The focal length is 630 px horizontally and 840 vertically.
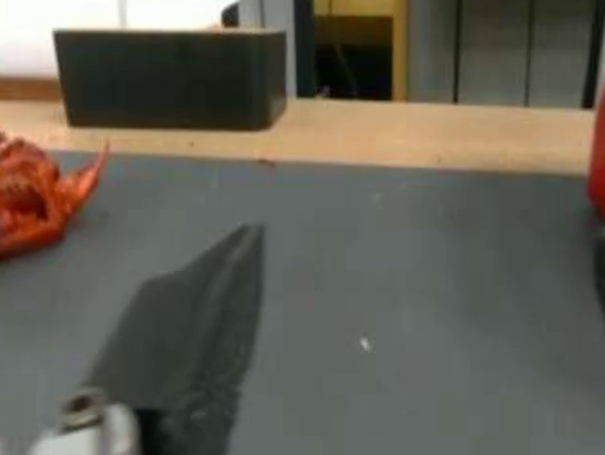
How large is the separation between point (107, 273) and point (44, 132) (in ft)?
1.218

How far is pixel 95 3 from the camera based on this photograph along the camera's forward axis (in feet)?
2.699

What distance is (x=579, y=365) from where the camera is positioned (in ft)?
0.932

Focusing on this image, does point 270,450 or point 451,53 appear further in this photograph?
point 451,53

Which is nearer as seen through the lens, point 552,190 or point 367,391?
point 367,391

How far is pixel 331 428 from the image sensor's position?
260mm

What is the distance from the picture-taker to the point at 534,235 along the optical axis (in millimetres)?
416

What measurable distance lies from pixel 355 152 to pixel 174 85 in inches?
8.43

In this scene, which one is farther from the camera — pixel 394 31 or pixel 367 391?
pixel 394 31

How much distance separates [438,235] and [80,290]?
228 mm

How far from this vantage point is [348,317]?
335 millimetres

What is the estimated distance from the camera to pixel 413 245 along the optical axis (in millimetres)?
414

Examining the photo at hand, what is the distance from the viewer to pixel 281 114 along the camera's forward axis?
2.426 ft

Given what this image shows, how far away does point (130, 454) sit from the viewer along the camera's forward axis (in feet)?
0.266

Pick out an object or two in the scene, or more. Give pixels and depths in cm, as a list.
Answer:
- mat [402,319]: 33.2 cm

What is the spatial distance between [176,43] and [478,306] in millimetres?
445

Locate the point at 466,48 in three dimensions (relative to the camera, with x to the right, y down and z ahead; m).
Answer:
(0.709, -0.577, 2.635)

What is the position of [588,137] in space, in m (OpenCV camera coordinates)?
(0.302, -0.071, 0.627)
